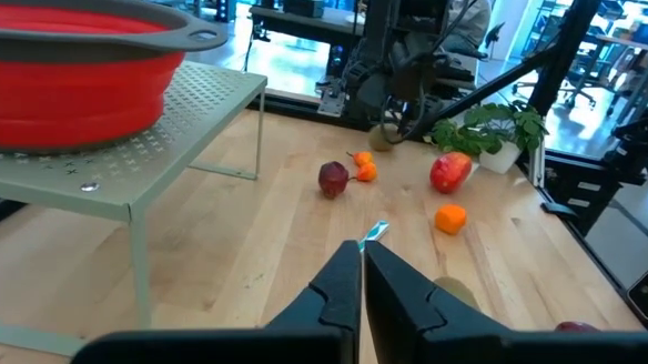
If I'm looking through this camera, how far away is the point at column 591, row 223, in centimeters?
roughly 81.3 centimeters
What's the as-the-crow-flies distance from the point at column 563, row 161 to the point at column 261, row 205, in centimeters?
roughly 68.2 centimeters
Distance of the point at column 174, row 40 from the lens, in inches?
roughly 8.3 inches
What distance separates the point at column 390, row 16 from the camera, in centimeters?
roughly 51.6 centimeters
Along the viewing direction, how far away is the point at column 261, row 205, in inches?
roughly 19.1 inches
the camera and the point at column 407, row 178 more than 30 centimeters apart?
yes
